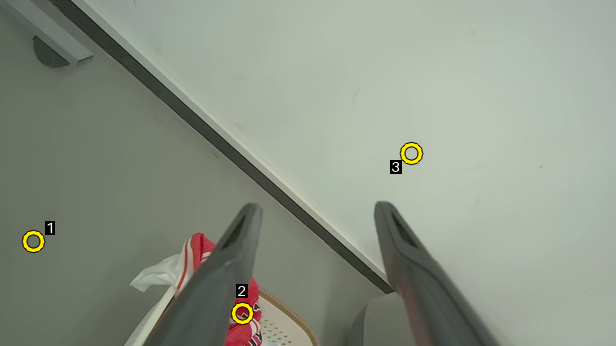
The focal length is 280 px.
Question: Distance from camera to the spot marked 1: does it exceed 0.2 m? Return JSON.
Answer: {"value": true}

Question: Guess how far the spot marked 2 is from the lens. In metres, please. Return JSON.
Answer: {"value_m": 0.417}

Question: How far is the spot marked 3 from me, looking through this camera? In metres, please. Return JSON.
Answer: {"value_m": 0.675}

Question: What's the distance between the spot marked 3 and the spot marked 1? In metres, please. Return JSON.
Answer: {"value_m": 0.725}

